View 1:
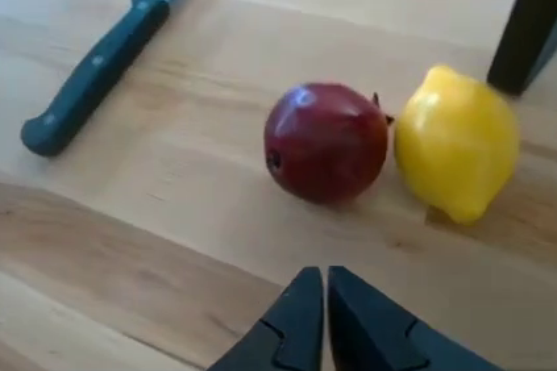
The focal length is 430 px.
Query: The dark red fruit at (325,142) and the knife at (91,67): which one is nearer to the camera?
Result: The dark red fruit.
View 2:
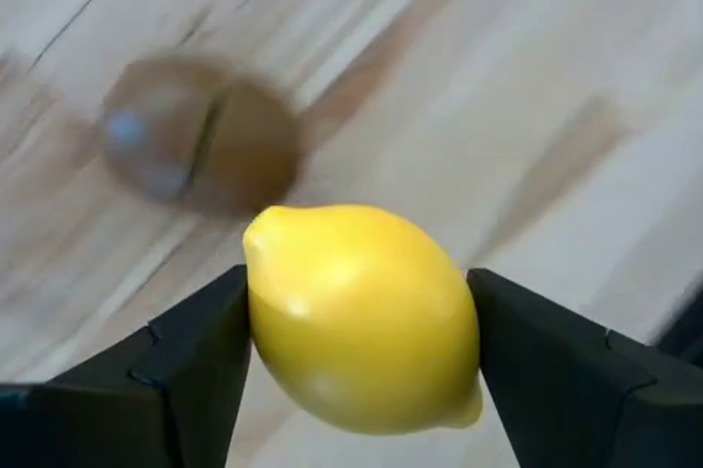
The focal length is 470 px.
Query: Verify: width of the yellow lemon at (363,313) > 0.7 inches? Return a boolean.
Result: True
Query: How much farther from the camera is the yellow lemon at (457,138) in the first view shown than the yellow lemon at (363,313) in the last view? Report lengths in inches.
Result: 2.5 inches.
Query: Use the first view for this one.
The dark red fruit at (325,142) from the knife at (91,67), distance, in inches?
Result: Approximately 5.7 inches.
